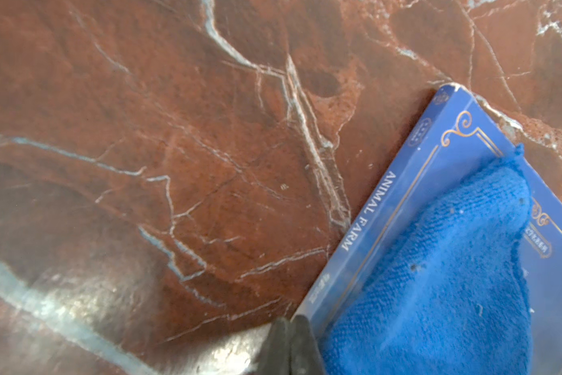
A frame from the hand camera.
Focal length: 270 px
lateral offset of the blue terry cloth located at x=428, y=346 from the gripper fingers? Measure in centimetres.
Right 5.7 centimetres

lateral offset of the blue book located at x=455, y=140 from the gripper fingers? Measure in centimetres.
Right 6.9 centimetres

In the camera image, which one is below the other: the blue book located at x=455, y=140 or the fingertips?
The fingertips

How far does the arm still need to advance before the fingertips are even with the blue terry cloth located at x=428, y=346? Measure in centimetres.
About 0.8 centimetres

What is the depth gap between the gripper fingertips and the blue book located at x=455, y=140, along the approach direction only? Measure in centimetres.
About 4.6 centimetres

